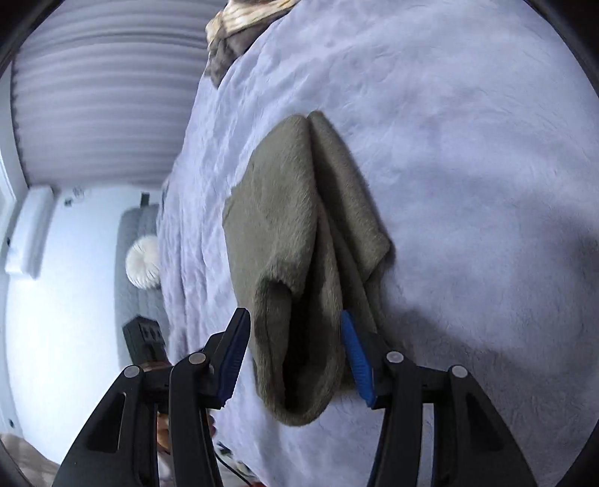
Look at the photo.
depth of the spot at pixel (132, 226)
[a] 18.8 in [b] 60.8 in [c] 33.8 in [d] 10.5 in

[b] 60.8 in

Find the distance between the spot at pixel (172, 316) and the camera.
[a] 115.8 in [b] 39.9 in [c] 68.0 in

[b] 39.9 in

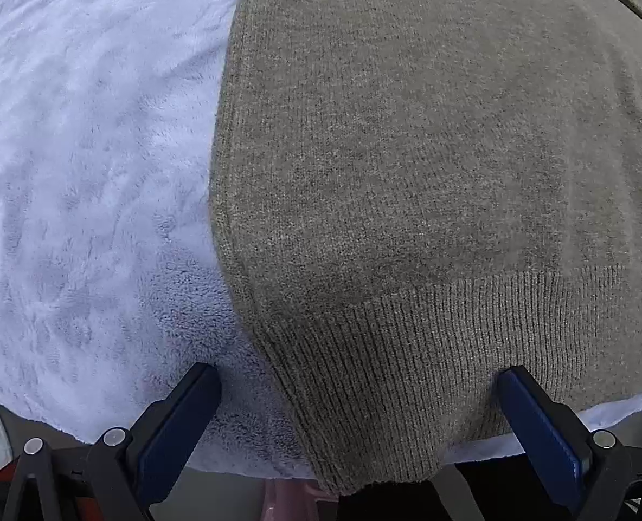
depth of the spot at pixel (236, 133)
[a] 2.1 in [b] 4.5 in

[b] 4.5 in

Find the distance between the spot at pixel (378, 475) and the camera.
[a] 2.6 in [b] 7.4 in [c] 1.5 in [d] 4.4 in

[d] 4.4 in

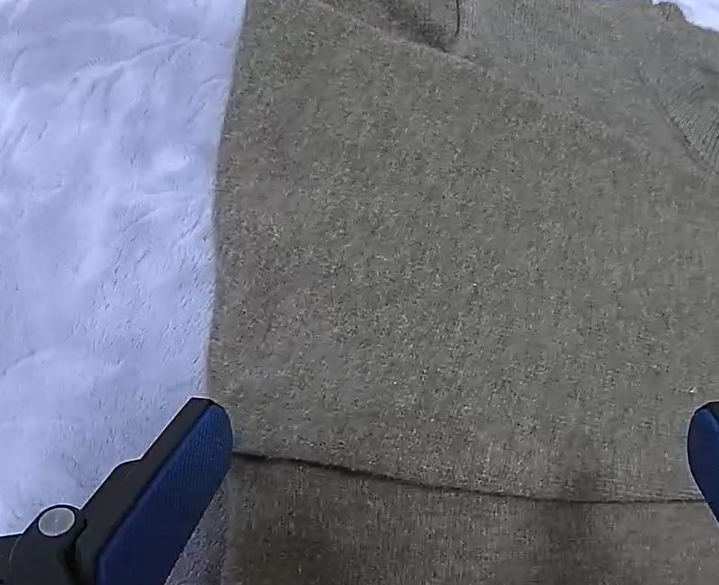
depth of the spot at pixel (239, 406)
[a] 15.2 in [b] 4.0 in [c] 9.8 in [d] 6.3 in

[d] 6.3 in

Find the distance between the spot at pixel (110, 305) and the camera.
[a] 6.7 in [b] 4.4 in

[a] 6.7 in

